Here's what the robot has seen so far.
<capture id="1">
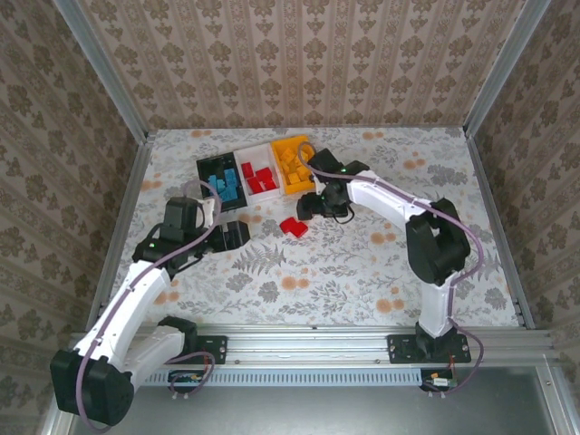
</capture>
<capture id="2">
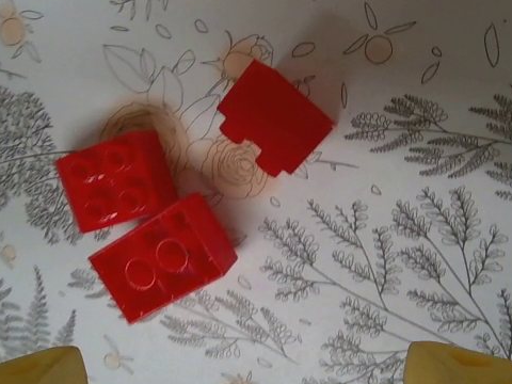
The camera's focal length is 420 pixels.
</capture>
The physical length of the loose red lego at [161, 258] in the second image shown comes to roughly 5.1cm.
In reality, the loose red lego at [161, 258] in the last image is 3.1cm wide.
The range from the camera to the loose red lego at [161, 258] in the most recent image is 15.6cm.
